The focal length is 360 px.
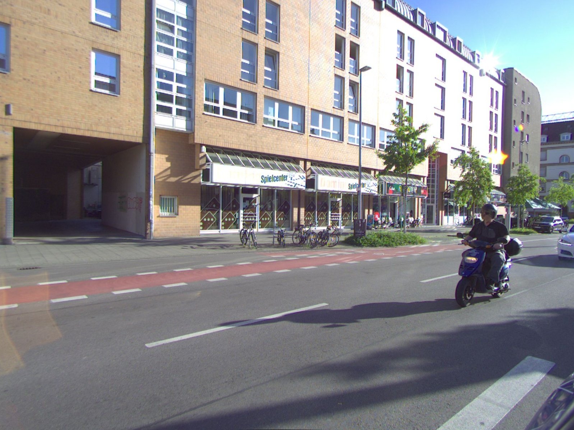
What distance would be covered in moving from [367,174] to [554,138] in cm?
6572

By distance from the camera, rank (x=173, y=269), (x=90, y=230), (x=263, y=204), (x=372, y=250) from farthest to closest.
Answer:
(x=263, y=204)
(x=90, y=230)
(x=372, y=250)
(x=173, y=269)

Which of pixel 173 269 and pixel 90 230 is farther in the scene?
pixel 90 230

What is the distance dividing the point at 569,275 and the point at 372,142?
2061cm

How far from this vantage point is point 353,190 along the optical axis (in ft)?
84.6

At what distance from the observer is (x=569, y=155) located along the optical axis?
231 ft

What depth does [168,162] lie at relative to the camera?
1785 cm

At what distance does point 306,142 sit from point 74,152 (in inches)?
549

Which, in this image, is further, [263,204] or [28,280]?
[263,204]

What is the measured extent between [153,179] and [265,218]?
7.45 meters

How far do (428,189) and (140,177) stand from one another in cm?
2524

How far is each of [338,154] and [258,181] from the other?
7633 mm

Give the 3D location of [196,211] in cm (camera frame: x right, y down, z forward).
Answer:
(-482, -20, 1900)

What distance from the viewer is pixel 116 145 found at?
1824cm

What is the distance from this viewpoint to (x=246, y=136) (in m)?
20.1

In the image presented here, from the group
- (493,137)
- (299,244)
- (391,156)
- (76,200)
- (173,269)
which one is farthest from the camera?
(493,137)

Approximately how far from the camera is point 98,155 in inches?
869

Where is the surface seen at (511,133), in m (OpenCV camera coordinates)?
(28.97, -10.13, 46.32)

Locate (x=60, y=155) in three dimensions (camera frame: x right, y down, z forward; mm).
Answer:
(-14207, -3604, 22119)

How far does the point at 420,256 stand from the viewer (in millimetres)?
12835

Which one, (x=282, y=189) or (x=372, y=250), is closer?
(x=372, y=250)

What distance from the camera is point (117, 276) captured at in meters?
8.26

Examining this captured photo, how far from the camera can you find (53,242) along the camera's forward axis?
14000 millimetres
